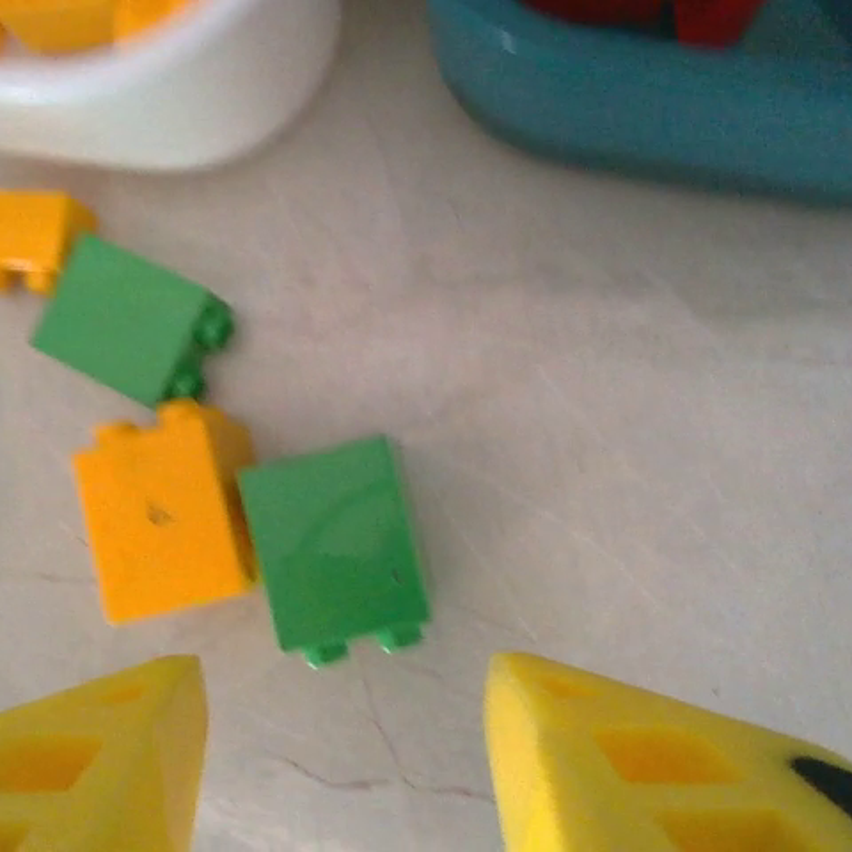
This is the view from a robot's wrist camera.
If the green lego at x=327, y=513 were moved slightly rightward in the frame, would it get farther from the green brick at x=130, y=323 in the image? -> yes
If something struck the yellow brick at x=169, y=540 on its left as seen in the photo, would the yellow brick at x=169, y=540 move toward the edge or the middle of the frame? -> the middle
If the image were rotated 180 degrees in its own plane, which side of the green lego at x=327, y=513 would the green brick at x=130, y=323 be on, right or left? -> right
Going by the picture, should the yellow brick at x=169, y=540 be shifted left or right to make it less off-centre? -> right
